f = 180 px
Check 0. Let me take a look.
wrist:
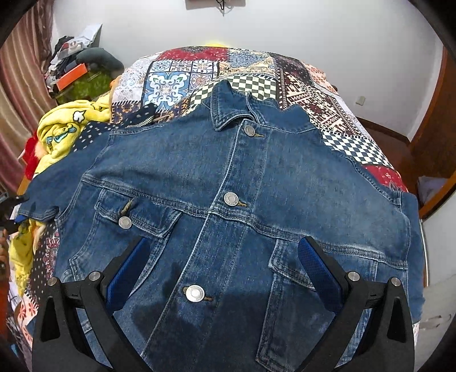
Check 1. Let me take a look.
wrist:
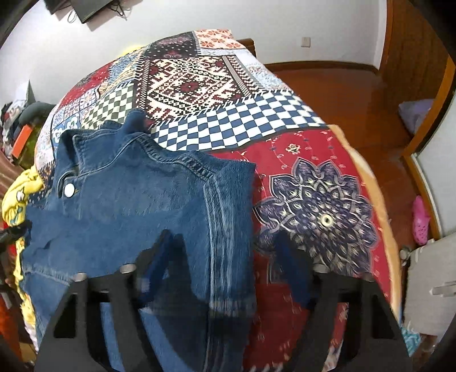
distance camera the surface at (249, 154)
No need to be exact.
0.18 m
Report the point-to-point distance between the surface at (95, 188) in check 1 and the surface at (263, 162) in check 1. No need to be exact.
0.19 m
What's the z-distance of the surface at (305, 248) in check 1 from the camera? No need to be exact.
0.11 m
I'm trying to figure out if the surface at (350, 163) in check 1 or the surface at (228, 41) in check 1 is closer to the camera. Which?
The surface at (350, 163) in check 1
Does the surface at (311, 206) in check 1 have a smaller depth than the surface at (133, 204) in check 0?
Yes
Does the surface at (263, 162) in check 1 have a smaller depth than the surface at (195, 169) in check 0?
Yes
